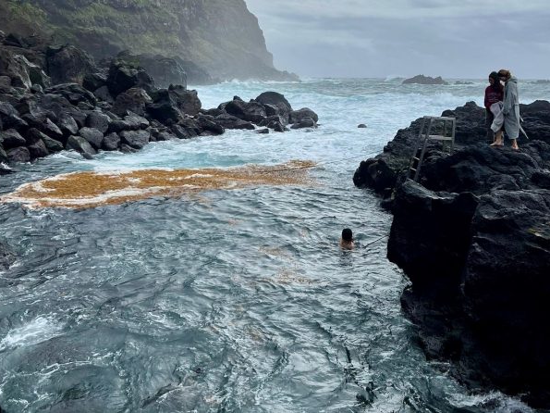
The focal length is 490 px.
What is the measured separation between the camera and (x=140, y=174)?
18170 mm

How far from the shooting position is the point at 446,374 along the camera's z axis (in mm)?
6680

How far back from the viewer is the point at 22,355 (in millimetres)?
6887

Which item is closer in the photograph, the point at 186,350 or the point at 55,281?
the point at 186,350

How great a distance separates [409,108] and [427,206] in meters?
36.2

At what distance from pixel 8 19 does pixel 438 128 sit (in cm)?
4813

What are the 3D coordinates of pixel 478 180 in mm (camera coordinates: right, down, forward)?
(4434, -575, 10756)

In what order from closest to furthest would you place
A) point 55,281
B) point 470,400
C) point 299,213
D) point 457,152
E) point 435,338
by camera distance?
point 470,400, point 435,338, point 55,281, point 457,152, point 299,213

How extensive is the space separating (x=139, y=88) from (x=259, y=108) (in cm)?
903

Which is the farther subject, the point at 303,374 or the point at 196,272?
the point at 196,272

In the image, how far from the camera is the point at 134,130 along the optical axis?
2608 cm

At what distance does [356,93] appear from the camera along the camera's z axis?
195ft

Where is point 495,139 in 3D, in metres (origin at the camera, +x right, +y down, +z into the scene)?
(6.00, -1.83, 13.46)

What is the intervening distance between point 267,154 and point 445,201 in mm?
16581

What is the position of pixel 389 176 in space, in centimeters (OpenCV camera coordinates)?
(376, -99, 1618)

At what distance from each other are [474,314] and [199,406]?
12.0 feet

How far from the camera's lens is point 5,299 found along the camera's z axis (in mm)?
8407

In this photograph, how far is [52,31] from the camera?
6481cm

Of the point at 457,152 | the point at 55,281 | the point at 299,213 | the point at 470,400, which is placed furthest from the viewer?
the point at 299,213

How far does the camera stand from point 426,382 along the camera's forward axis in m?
6.53

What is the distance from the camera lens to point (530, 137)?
17184 millimetres

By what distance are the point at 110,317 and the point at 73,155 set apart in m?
14.9

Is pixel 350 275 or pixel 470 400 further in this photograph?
pixel 350 275
